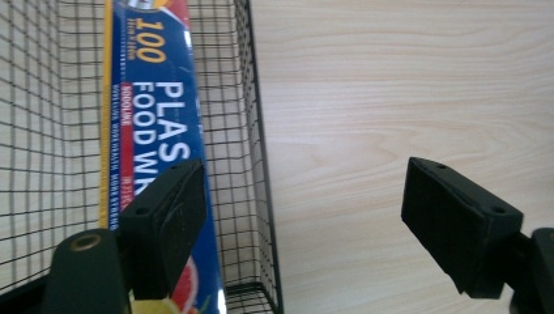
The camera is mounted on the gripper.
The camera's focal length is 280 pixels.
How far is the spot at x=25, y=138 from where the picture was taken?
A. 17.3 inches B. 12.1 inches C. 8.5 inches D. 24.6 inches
C.
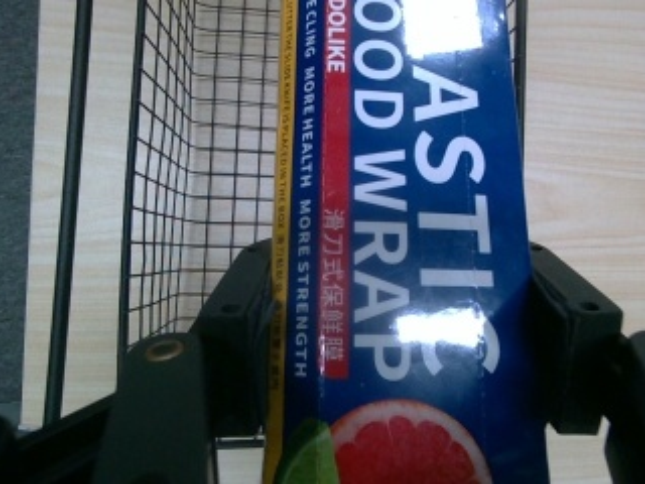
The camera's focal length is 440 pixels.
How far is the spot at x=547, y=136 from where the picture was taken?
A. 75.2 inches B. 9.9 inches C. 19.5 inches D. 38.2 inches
B.
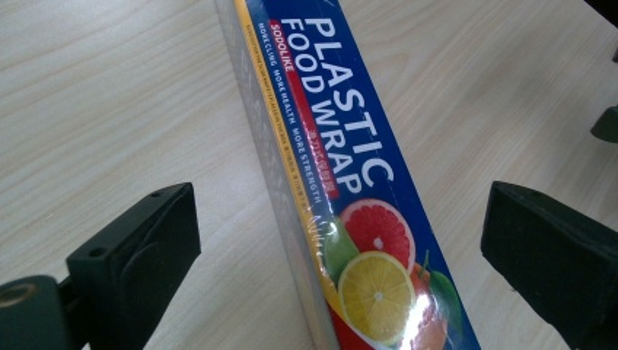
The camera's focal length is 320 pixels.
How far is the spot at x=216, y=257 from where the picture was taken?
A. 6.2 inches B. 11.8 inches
A.
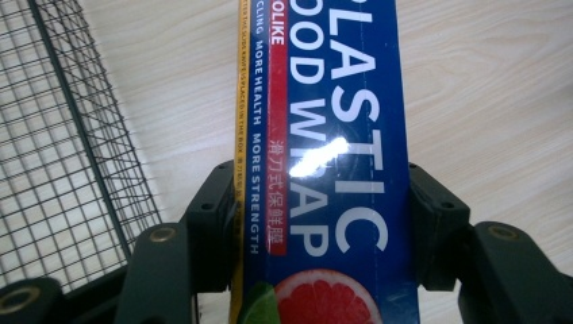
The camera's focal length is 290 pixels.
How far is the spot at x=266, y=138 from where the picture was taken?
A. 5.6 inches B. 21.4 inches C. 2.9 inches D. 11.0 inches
C.
